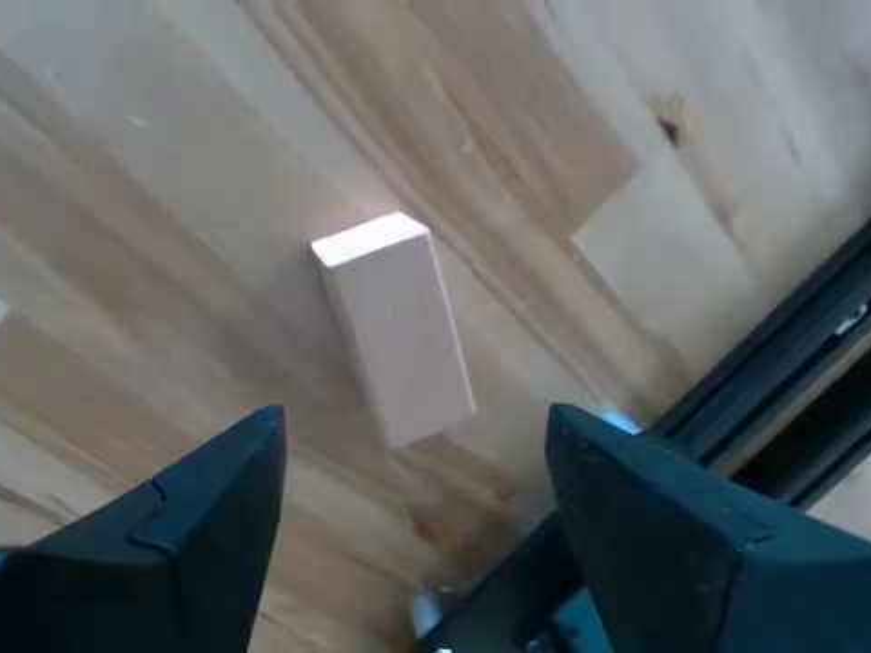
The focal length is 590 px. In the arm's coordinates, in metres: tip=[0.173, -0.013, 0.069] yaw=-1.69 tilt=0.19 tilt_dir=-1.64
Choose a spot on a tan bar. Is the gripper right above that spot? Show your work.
Tan bar: pixel (396, 329)
Going straight down, the gripper lands at: (354, 302)
Gap right in the image ≈ 0.013 m
Gap up in the image ≈ -0.010 m
Image right, in the arm's axes = (cos(yaw), sin(yaw)) = (cos(-1.69), sin(-1.69)) = (-0.119, -0.993)
Image up, in the arm's axes = (-sin(yaw), cos(yaw)) = (0.993, -0.119)
Move = gap right × image right + gap up × image up = 0.013 × (-0.119, -0.993) + (-0.010) × (0.993, -0.119) = (-0.011, -0.012) m
New position = tip + move = (0.173, -0.013) + (-0.011, -0.012) = (0.162, -0.025) m
Length of the move = √((-0.011)² + (-0.012)²) = 0.016 m
Lined up (within 0.02 m)? 0.016 < 0.02, so yes
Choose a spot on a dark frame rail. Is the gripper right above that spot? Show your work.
Dark frame rail: pixel (810, 345)
Going straight down, the gripper lands at: (354, 302)
Gap right in the image ≈ 0.164 m
Gap up in the image ≈ -0.024 m
Image right, in the arm's axes = (cos(yaw), sin(yaw)) = (cos(-1.69), sin(-1.69)) = (-0.119, -0.993)
Image up, in the arm's axes = (-sin(yaw), cos(yaw)) = (0.993, -0.119)
Move = gap right × image right + gap up × image up = 0.164 × (-0.119, -0.993) + (-0.024) × (0.993, -0.119) = (-0.043, -0.160) m
New position = tip + move = (0.173, -0.013) + (-0.043, -0.160) = (0.130, -0.173) m
Length of the move = √((-0.043)² + (-0.160)²) = 0.166 m
Lined up (within 0.02 m)? 0.166 ≥ 0.02, so no
